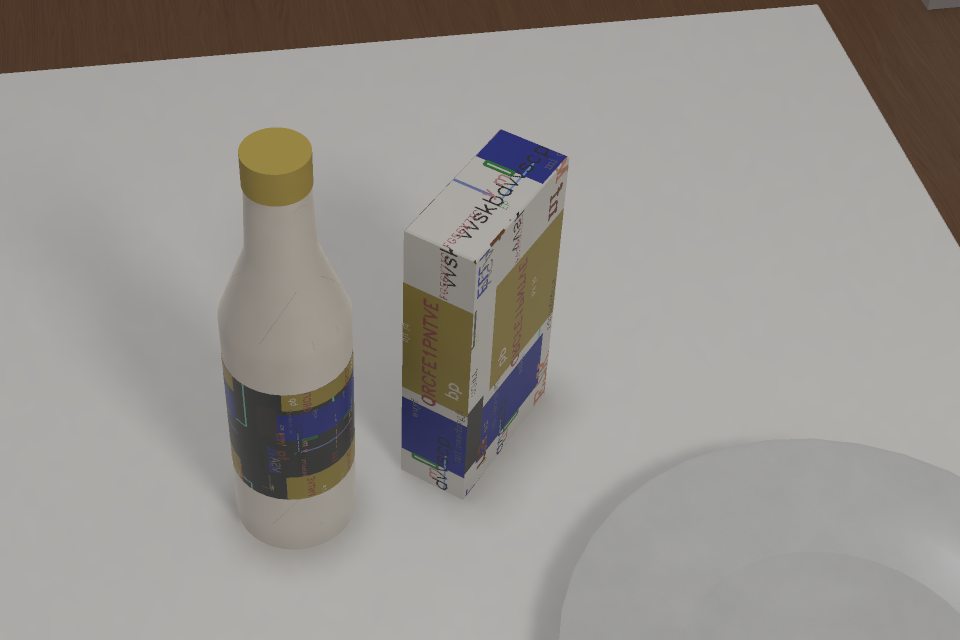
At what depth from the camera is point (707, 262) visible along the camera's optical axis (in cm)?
96.4

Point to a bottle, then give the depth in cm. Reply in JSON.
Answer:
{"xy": [287, 356], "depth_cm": 70.8}

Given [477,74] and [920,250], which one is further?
[477,74]

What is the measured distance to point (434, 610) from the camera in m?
0.786

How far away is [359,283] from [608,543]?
0.778 feet

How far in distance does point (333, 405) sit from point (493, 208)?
0.379ft

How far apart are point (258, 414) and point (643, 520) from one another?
0.201m

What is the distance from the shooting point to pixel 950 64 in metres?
2.698

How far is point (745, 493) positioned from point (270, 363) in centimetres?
26.2

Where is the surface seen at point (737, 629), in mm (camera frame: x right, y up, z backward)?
(123, -148, -781)

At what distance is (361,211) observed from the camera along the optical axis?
38.68 inches

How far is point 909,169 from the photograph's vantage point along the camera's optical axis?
1.032 metres

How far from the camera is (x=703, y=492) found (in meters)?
0.820

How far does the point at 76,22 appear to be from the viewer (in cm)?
267.7

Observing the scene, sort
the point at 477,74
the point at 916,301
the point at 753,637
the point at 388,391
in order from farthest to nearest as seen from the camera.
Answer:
the point at 477,74 > the point at 916,301 > the point at 388,391 > the point at 753,637

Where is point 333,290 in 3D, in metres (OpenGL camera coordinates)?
(-0.064, 0.013, -0.712)

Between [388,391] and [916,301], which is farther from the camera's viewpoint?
[916,301]

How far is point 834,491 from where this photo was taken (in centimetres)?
82.8
